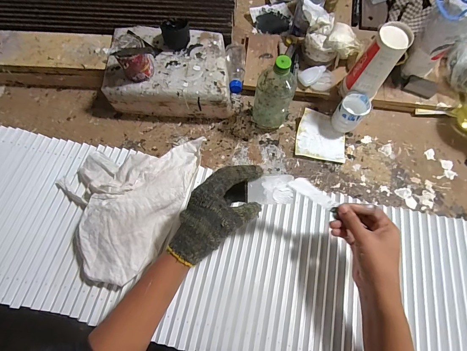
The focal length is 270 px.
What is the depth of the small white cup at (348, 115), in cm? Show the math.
Endpoints: (365, 95), (334, 129)
Real size ≈ 10.9 cm
Size in the image = sqrt((365 - 334)^2 + (129 - 95)^2) = 46 px
Depth = focal length * real size / size in the image = 270 * 10.9 / 46 = 64.0 cm
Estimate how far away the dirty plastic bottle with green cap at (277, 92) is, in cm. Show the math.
Endpoints: (286, 55), (262, 129)
Real size ≈ 16.7 cm
Size in the image = sqrt((286 - 262)^2 + (129 - 55)^2) = 78 px
Depth = focal length * real size / size in the image = 270 * 16.7 / 78 = 57.8 cm
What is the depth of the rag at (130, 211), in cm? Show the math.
Endpoints: (56, 183), (192, 183)
Real size ≈ 23.5 cm
Size in the image = 192 - 56 = 136 px
Depth = focal length * real size / size in the image = 270 * 23.5 / 136 = 46.7 cm
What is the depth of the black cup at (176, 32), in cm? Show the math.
Endpoints: (175, 18), (175, 51)
Real size ≈ 7.3 cm
Size in the image = 51 - 18 = 33 px
Depth = focal length * real size / size in the image = 270 * 7.3 / 33 = 59.7 cm
